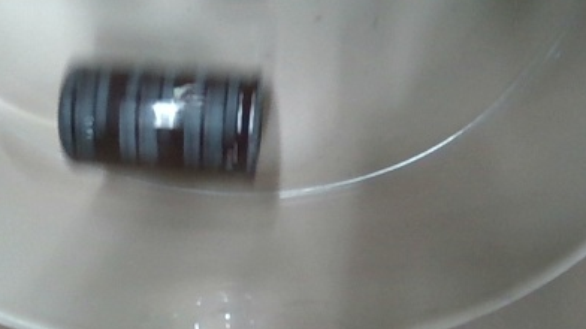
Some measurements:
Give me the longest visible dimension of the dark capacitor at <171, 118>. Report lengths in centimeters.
5.6 cm

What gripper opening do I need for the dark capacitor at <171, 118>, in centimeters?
2.8 cm

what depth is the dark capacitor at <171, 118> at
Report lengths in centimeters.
15.8 cm

